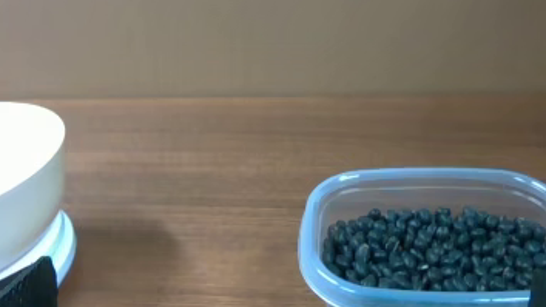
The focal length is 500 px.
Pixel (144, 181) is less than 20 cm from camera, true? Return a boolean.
false
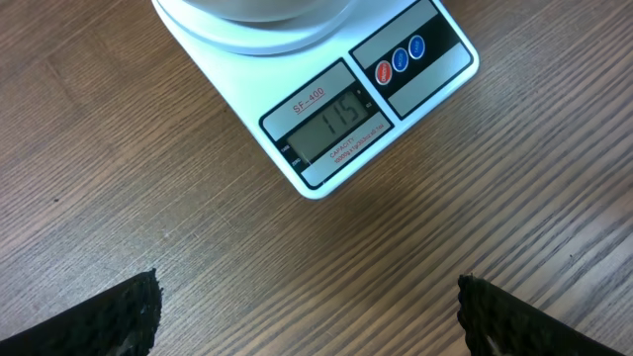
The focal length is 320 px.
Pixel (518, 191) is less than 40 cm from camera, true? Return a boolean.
true
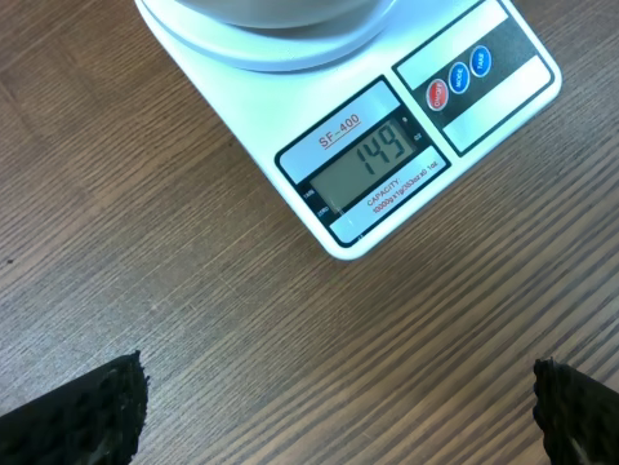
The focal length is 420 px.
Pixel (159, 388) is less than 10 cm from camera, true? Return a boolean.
false
